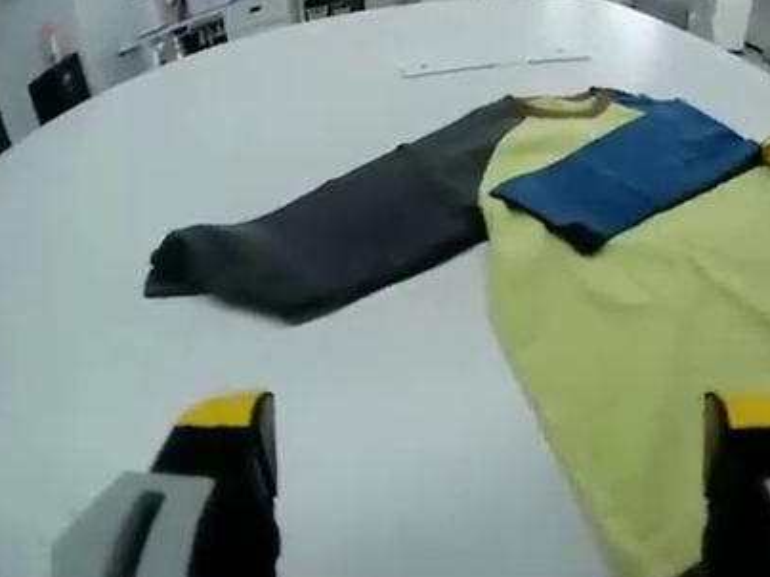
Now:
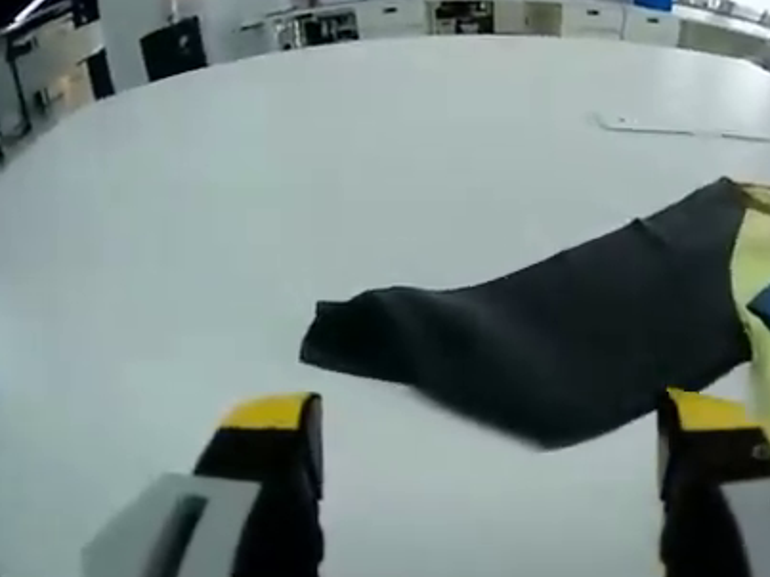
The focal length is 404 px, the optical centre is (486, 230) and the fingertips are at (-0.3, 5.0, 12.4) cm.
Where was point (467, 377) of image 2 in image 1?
[243, 281]
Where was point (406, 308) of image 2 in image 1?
[201, 239]
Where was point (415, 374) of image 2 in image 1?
[208, 285]
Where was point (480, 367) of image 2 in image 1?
[253, 272]
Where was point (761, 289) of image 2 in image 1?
[511, 177]
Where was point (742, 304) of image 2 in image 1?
[484, 192]
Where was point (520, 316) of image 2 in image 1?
[288, 231]
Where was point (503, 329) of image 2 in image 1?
[274, 243]
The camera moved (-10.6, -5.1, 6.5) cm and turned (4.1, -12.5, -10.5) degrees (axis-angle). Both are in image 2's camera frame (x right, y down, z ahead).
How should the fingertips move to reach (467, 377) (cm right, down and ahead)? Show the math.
In image 1: (243, 281)
Lens distortion: too large to triangulate
Depth by eye ≈ 19.7 cm
Right of the camera ≈ -1.0 cm
Down from the camera ≈ 7.5 cm
From the fingertips = (right, down, depth) - fingertips = (-1.0, 7.5, 19.7) - (-0.3, 5.0, 12.4) = (-0.7, 2.5, 7.3) cm
Between the fingers? no
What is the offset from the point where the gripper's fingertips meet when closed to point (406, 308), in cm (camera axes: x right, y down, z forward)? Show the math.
In image 1: (201, 239)
Lens distortion: too large to triangulate
Depth by eye ≈ 21.1 cm
Right of the camera ≈ -4.3 cm
Down from the camera ≈ 4.2 cm
From the fingertips = (right, down, depth) - fingertips = (-4.3, 4.2, 21.1) - (-0.3, 5.0, 12.4) = (-4.0, -0.8, 8.7) cm
Between the fingers? no
